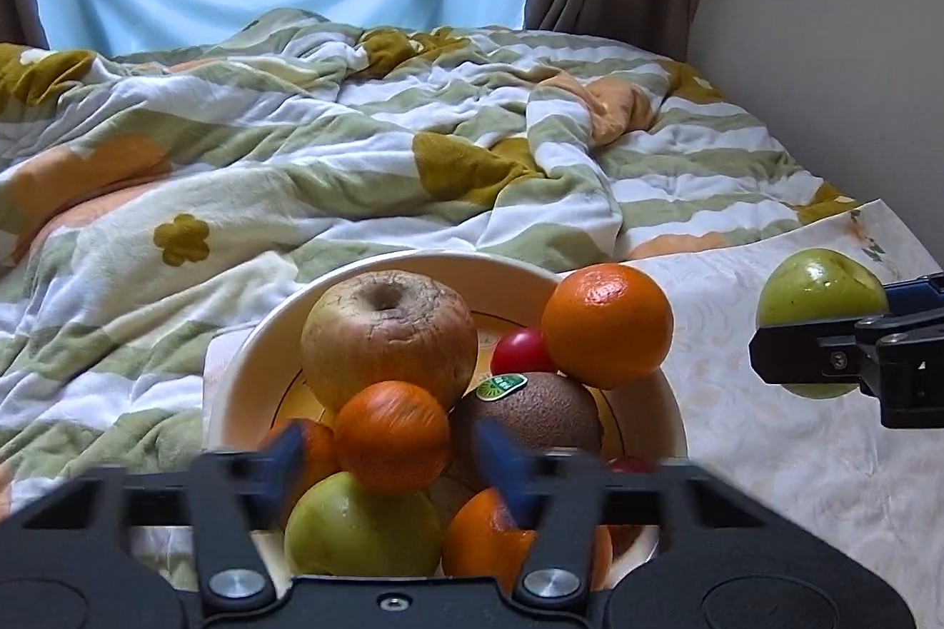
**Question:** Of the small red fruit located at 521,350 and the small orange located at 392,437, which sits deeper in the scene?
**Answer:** Looks like the small red fruit.

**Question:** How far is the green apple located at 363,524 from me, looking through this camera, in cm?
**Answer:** Approximately 15.5 centimeters.

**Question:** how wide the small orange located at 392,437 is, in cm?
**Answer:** Around 3.4 centimeters across.

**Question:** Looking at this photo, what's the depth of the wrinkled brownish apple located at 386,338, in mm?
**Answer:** Estimated at 189 millimeters.

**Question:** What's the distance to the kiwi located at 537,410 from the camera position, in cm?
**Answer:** Somewhere near 19.2 centimeters.

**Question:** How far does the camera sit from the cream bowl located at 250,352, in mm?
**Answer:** 223 millimeters.

